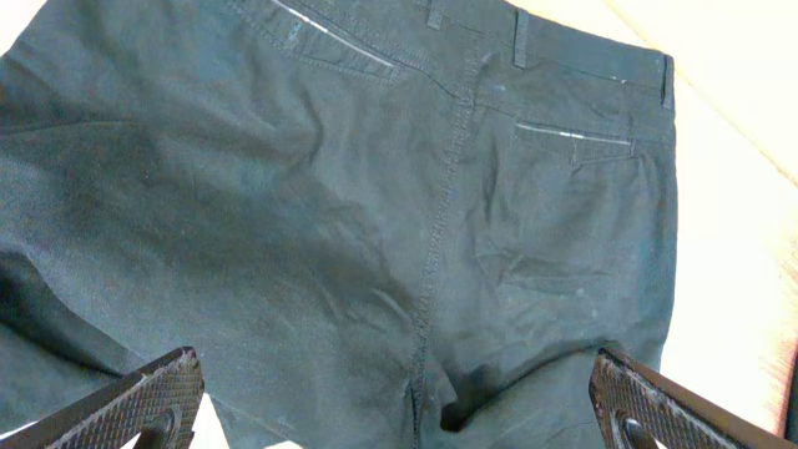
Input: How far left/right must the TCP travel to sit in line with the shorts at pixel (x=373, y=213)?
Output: left: 1.8 centimetres
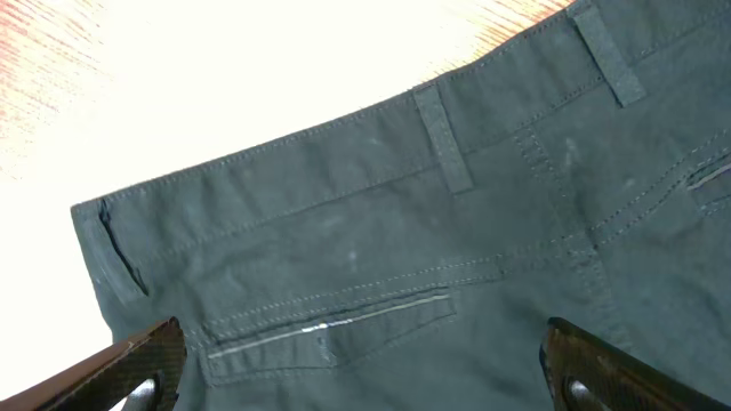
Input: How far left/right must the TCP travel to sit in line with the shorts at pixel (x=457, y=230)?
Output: right: 4.6 centimetres
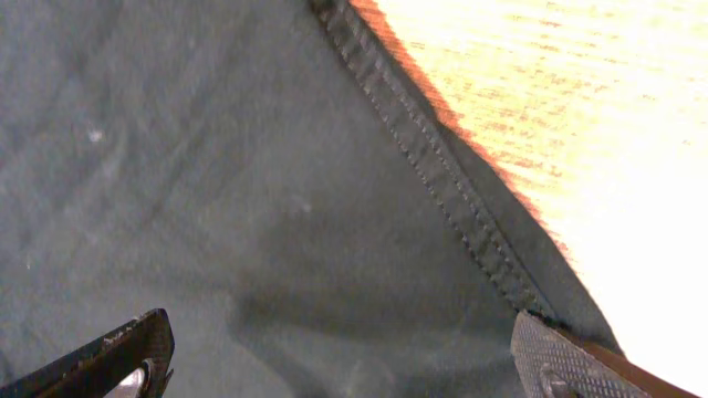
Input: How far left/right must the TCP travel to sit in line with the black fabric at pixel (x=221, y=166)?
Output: left: 4.1 centimetres
